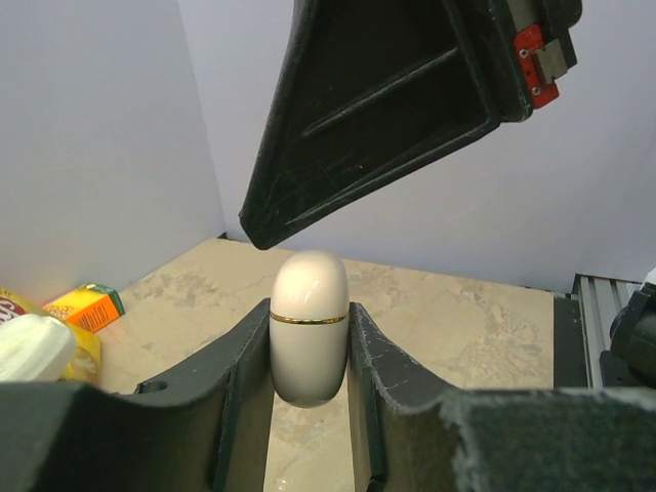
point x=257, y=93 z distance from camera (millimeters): 765
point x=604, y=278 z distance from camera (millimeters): 636
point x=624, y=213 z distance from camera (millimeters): 582
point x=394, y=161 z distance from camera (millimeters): 121
